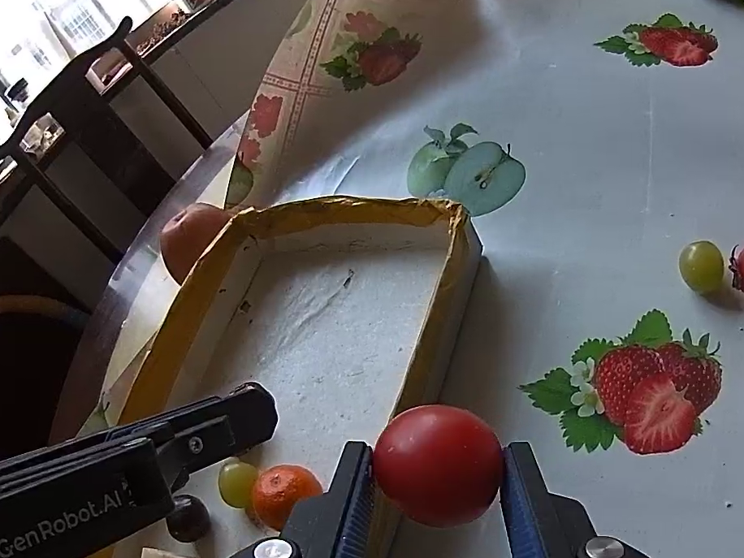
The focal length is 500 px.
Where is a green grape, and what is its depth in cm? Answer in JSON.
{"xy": [698, 261], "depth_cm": 21.9}
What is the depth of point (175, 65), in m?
1.015
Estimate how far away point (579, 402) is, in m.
0.226
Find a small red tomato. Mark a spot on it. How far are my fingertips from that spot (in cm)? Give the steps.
Where the fingertips would meet: pixel (438, 464), depth: about 12.9 cm
Small red tomato: pixel (436, 463), depth: about 10.7 cm
Ahead = object depth - fingertip depth = 10.7 - 12.9 = -2.2 cm
Right of the fingertips: about -0.1 cm
Down from the fingertips: about -0.7 cm
Total distance = sqrt(ahead^2 + right^2 + down^2) = sqrt((-2.2)^2 + (-0.1)^2 + (-0.7)^2) = 2.3 cm
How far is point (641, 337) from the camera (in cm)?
23.1
